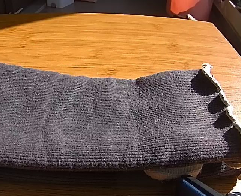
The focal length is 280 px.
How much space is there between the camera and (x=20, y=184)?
14.9cm

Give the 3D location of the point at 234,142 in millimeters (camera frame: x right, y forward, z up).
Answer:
(66, 150, -24)

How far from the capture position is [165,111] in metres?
0.17

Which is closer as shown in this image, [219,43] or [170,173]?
[170,173]

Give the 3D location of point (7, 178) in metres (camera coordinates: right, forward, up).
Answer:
(-0.065, 0.150, -0.047)

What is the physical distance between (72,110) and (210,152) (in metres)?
0.09

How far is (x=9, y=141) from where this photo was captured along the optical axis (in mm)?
155

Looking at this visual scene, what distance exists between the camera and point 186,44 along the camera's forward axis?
324mm

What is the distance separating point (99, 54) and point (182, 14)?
171.3 centimetres

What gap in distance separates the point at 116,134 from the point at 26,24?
252mm

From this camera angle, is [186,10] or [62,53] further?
[186,10]

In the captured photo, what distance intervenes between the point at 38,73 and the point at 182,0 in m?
1.80

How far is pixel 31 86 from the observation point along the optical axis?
0.20 m

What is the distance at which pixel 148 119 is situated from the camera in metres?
0.17

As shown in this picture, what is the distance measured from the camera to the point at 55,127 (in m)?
0.17

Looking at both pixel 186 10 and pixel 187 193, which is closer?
pixel 187 193

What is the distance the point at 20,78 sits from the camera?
210 mm
